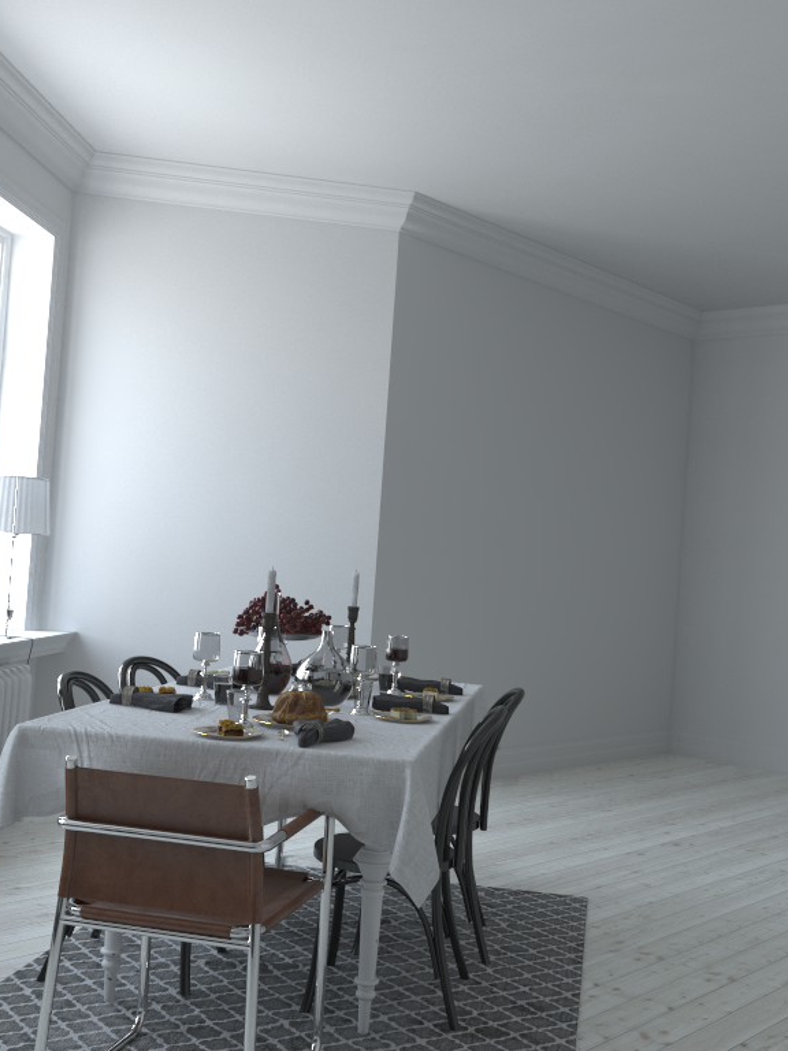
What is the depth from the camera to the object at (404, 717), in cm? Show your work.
Opposite edges: (374, 715), (434, 718)
Physical span across the line of sight ≈ 18.6 cm
Span in the image = sqrt((434 - 374)^2 + (718 - 715)^2) = 60 px
Focal length ≈ 1210 px
Distance from the camera = focal length * physical span / span in the image = 1210 * 18.6 / 60 = 375.1 cm
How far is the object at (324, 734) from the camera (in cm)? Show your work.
Opposite edges: (295, 733), (354, 731)
Physical span across the line of sight ≈ 15.4 cm
Span in the image = sqrt((354 - 295)^2 + (733 - 731)^2) = 59 px
Distance from the camera = focal length * physical span / span in the image = 1210 * 15.4 / 59 = 315.8 cm
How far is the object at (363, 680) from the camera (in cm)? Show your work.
Opposite edges: (364, 644), (363, 715)
Physical span across the line of sight ≈ 22.0 cm
Span in the image = sqrt((364 - 363)^2 + (715 - 644)^2) = 71 px
Distance from the camera = focal length * physical span / span in the image = 1210 * 22.0 / 71 = 374.9 cm
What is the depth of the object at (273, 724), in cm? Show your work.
Opposite edges: (250, 716), (299, 725)
Physical span across the line of sight ≈ 14.1 cm
Span in the image = sqrt((299 - 250)^2 + (725 - 716)^2) = 50 px
Distance from the camera = focal length * physical span / span in the image = 1210 * 14.1 / 50 = 341.2 cm
